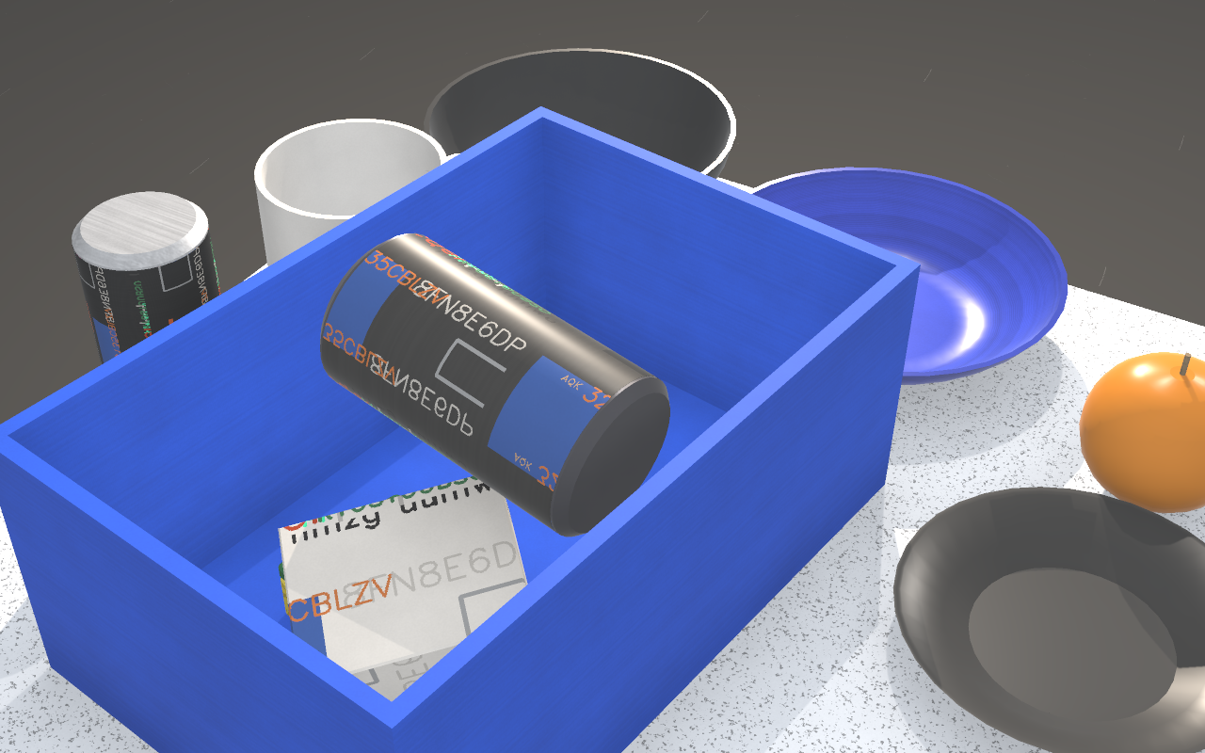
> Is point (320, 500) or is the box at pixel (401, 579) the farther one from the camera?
point (320, 500)
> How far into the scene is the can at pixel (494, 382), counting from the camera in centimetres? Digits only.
55.6
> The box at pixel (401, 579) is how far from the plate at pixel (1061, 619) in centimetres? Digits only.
26.9
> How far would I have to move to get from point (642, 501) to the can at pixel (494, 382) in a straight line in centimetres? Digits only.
6.9
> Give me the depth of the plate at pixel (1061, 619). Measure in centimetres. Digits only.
64.7
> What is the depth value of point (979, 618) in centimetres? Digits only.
64.7
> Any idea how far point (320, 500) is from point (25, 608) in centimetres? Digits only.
12.8
